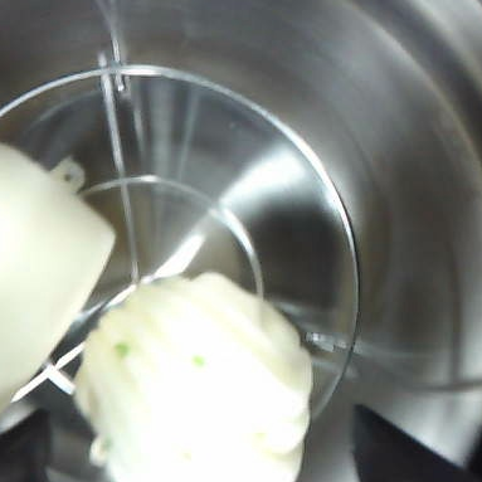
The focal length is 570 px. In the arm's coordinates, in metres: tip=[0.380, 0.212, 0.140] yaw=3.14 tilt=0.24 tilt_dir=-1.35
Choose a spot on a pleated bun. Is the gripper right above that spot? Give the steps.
Pleated bun: at (199, 399)
Spot straight below the gripper: (206, 426)
Error right in the image ≈ -0.001 m
Error up in the image ≈ 0.009 m
Image right, in the arm's axes = (cos(yaw), sin(yaw)) = (cos(3.14), sin(3.14)) = (-1.000, 0.002)
Image up, in the arm's axes = (-sin(yaw), cos(yaw)) = (-0.002, -1.000)
Move = error right × image right + error up × image up = -0.001 × (-1.000, 0.002) + 0.009 × (-0.002, -1.000) = (0.001, -0.009) m
Goal = tip + move = (0.380, 0.212) + (0.001, -0.009) = (0.381, 0.203) m
Length of the move = √(0.001² + (-0.009)²) = 0.009 m
Lined up (within 0.02 m)? 0.009 < 0.02, so yes
